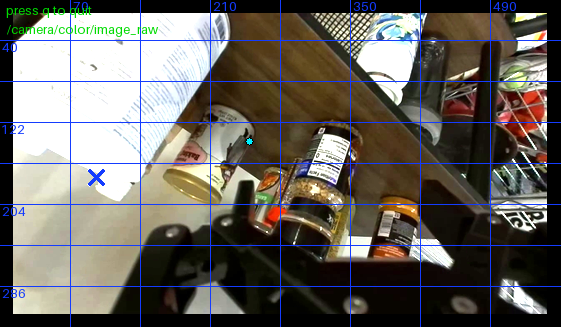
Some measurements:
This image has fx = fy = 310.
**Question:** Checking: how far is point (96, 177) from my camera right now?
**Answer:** 475 mm

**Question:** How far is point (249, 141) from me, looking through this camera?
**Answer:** 380 mm

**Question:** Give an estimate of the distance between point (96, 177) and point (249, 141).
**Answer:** 270 mm

